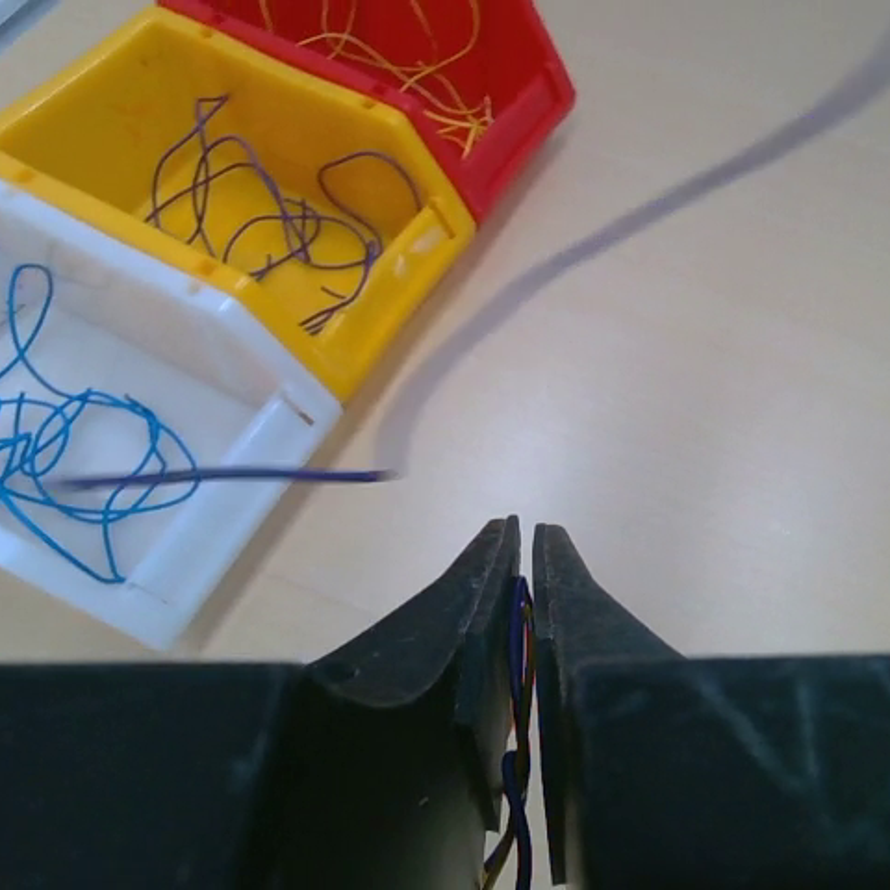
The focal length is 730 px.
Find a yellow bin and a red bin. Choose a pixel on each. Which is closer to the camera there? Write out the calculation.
Yellow bin: pixel (88, 139), depth ≈ 32.8 cm
Red bin: pixel (495, 93), depth ≈ 42.6 cm
Depths: 32.8 < 42.6
Closer to the camera: yellow bin
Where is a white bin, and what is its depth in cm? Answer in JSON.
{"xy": [141, 329], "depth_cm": 32.1}
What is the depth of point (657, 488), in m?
0.352
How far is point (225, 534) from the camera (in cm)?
28.2
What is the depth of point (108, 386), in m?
0.336
